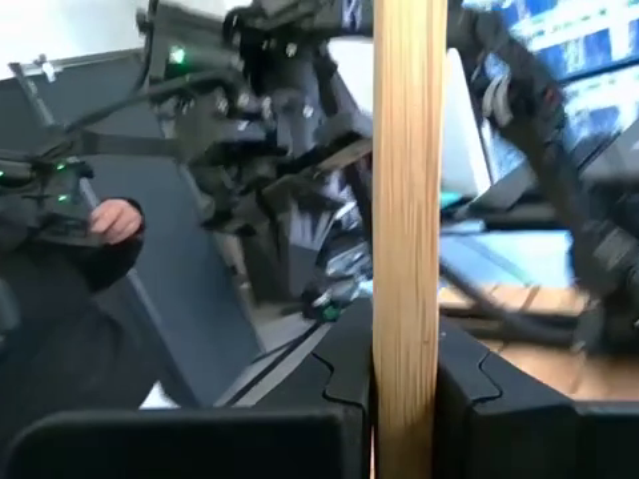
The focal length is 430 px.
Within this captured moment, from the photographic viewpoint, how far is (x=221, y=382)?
8.182ft

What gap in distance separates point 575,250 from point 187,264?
2224 millimetres

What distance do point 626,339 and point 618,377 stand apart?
5.2 centimetres

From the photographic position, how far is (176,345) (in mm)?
2287

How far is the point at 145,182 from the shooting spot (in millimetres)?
2343

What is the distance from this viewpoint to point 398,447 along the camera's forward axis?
0.070m

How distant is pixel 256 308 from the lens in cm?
353.4

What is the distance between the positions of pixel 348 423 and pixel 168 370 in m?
2.481

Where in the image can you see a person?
[61,353]

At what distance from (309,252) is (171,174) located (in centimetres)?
236.4

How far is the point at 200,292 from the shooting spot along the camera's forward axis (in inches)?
98.69

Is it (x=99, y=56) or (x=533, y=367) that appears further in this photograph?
(x=99, y=56)

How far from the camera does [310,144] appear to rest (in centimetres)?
31.1

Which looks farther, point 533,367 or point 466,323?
point 466,323

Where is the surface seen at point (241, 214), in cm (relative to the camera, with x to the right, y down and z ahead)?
(-6.0, -1.9, 34.0)

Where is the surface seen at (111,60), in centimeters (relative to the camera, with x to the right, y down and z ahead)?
(-107.0, -92.3, 227.8)

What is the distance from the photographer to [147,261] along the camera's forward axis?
7.395 ft

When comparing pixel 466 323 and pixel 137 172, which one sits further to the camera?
pixel 137 172
